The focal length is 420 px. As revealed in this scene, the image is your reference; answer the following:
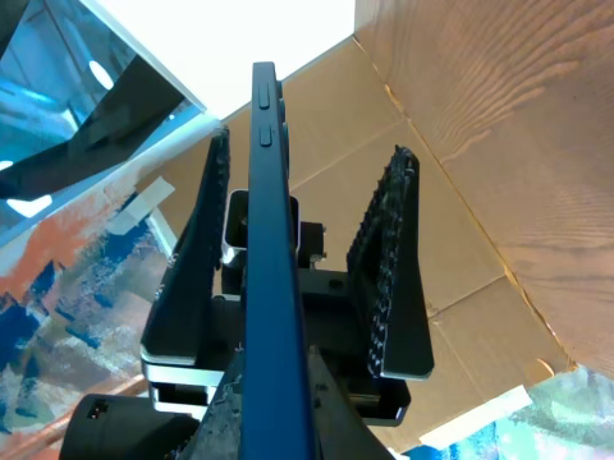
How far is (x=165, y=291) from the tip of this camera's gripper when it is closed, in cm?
4.7

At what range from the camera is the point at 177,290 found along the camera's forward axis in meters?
0.124

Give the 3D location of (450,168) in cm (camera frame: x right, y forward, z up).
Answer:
(28.6, 86.6, 12.5)

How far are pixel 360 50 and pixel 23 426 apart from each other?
1155 millimetres

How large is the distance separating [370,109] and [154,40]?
47.6cm

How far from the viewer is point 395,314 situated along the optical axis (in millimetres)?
136

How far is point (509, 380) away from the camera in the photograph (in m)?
0.903

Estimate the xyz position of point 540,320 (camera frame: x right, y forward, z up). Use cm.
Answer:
(47.3, 89.6, -18.4)

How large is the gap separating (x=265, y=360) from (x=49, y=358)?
3.443 ft

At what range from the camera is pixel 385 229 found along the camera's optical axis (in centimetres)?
15.1

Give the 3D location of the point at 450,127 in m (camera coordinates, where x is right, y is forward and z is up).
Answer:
(0.246, 0.741, 0.178)

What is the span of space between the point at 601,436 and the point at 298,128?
0.885m

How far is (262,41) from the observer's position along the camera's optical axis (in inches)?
30.84

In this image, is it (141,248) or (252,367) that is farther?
(141,248)

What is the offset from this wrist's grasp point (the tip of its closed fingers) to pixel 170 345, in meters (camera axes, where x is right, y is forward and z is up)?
(-0.032, 0.031, -0.002)

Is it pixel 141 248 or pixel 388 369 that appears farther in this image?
pixel 141 248

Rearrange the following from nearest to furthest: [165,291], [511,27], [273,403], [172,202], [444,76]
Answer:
[273,403] < [165,291] < [511,27] < [444,76] < [172,202]

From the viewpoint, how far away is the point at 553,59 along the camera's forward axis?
41.2 cm

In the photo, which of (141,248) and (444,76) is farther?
(141,248)

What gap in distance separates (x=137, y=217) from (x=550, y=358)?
3.014 feet

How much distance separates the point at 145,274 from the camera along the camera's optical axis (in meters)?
0.886

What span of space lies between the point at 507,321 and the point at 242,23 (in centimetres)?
78.2

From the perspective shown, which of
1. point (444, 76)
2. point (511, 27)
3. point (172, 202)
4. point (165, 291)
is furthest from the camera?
point (172, 202)

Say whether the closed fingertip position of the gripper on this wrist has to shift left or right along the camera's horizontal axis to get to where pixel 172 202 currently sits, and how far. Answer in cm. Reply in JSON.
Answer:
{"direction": "left", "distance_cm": 28.8}

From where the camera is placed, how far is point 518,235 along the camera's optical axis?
74.2cm

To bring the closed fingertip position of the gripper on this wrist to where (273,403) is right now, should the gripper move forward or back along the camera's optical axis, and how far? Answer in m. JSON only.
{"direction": "back", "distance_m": 0.030}

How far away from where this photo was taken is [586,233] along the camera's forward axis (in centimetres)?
54.0
